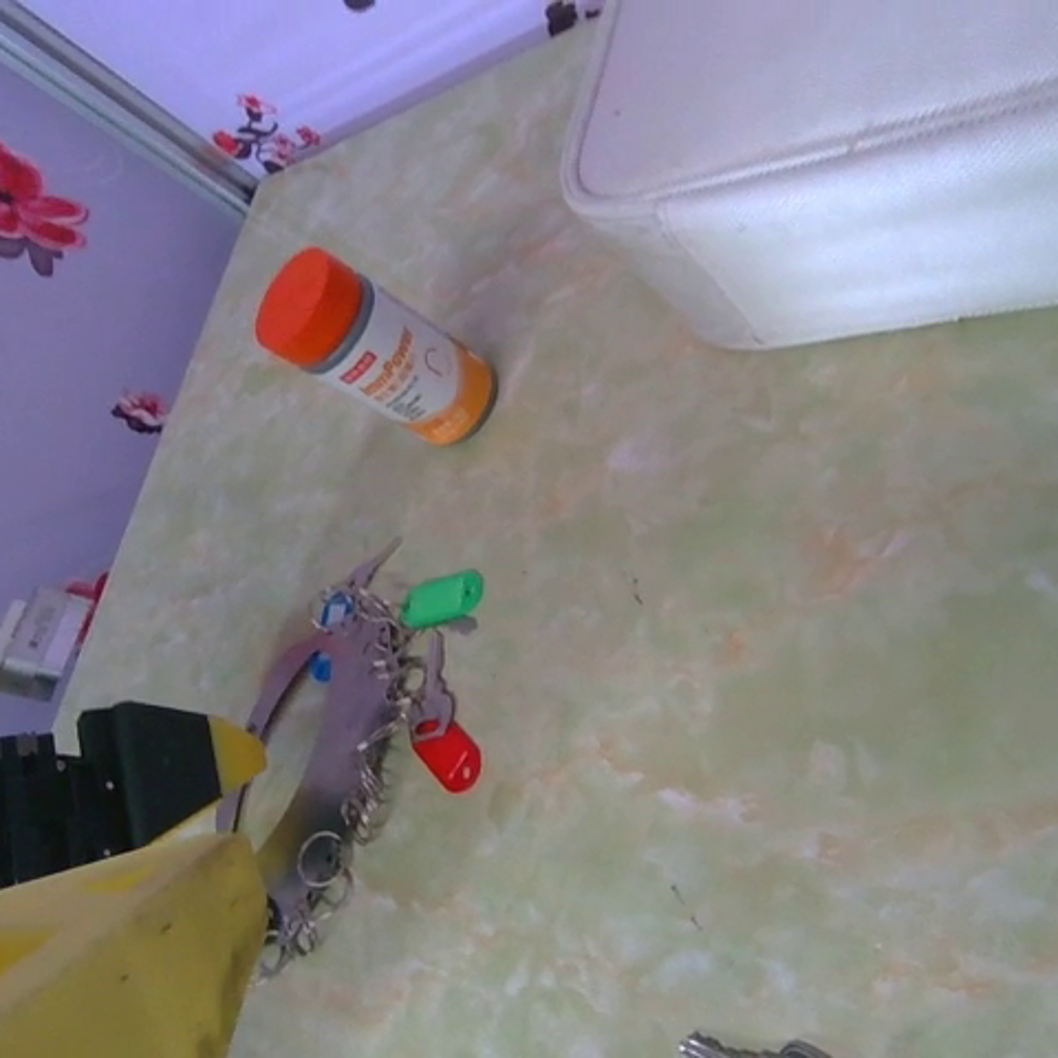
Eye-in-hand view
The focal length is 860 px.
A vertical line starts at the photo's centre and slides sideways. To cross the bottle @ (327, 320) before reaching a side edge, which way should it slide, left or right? left
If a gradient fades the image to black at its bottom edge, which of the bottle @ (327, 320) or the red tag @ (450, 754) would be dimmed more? the red tag
